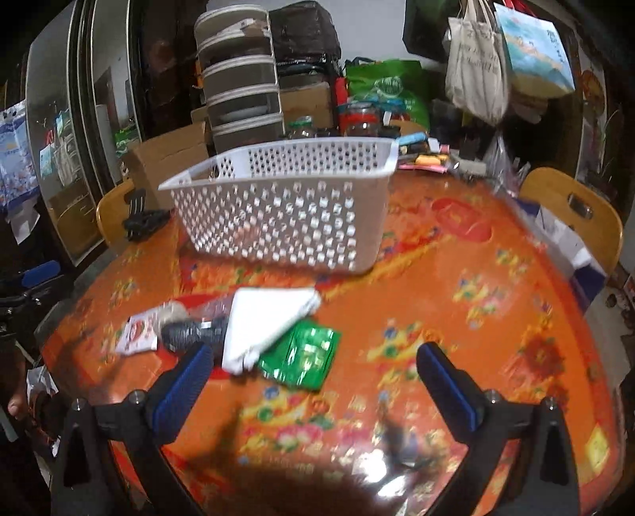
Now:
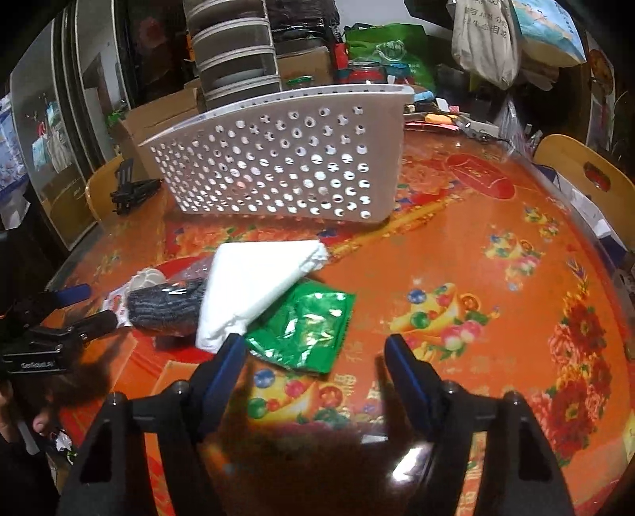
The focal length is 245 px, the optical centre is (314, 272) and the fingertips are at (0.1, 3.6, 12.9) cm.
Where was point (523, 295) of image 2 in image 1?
[482, 330]
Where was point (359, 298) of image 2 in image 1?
[344, 334]
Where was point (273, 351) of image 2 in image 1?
[279, 373]
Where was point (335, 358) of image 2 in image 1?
[324, 379]
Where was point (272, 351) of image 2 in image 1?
[277, 373]
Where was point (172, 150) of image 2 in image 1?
[190, 198]
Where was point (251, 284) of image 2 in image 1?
[263, 323]
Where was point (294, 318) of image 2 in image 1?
[294, 348]
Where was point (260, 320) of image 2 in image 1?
[270, 349]
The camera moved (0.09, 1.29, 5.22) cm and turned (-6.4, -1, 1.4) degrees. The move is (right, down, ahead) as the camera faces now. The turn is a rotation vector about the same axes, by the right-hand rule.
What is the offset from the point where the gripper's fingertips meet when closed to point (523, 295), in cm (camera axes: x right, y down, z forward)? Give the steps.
Match in image 1: (482, 330)
Lens distortion: too large to triangulate
Depth ≈ 14.4 cm
Right of the camera ≈ 17.0 cm
Down from the camera ≈ 1.9 cm
From the fingertips = (right, down, depth) − fingertips = (17.0, 1.9, 14.4) − (0.1, 3.6, 12.9) = (16.9, -1.7, 1.5) cm
Between the fingers? no
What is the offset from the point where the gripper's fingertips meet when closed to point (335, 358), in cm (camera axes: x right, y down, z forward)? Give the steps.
Match in image 1: (324, 379)
Lens distortion: too large to triangulate
Depth ≈ 13.0 cm
Right of the camera ≈ 1.2 cm
Down from the camera ≈ 4.8 cm
From the fingertips = (right, down, depth) − fingertips = (1.2, 4.8, 13.0) − (0.1, 3.6, 12.9) = (1.1, 1.2, 0.1) cm
Between the fingers? maybe
